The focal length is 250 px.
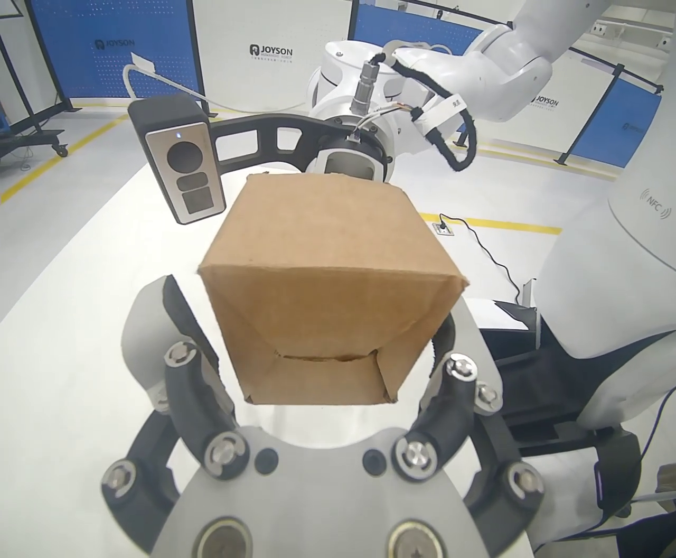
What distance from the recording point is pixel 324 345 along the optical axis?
92 mm

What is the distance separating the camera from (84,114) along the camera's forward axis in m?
2.427

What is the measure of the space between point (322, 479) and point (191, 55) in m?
3.374

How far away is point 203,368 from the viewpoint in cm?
7.6

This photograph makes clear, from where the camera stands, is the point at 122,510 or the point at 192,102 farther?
the point at 192,102

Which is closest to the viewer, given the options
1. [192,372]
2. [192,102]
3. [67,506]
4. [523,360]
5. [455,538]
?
[455,538]

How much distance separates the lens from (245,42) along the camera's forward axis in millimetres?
2193

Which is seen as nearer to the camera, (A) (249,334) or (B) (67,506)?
(A) (249,334)

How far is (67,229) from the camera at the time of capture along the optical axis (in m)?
1.272

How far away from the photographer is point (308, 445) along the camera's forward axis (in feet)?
0.817

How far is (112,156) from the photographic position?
185.1 centimetres

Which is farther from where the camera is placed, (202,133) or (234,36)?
(234,36)

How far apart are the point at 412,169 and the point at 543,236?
46.34 inches

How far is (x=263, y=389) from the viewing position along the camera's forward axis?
114mm

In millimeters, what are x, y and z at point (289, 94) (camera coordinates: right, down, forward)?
(-345, -1949, 2535)

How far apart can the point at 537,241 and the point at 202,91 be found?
3327 millimetres

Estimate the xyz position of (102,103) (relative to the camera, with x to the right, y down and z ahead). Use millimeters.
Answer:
(-2399, -1960, 2513)

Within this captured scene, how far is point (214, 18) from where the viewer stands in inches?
80.59

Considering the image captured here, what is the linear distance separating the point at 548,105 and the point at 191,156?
4.004m

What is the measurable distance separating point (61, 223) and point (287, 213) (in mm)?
1897

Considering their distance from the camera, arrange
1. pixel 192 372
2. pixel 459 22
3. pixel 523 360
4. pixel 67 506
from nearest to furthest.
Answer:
pixel 192 372, pixel 67 506, pixel 523 360, pixel 459 22

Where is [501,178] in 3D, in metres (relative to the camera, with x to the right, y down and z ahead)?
(1.744, -1.029, 2.380)

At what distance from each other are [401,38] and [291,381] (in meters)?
3.164
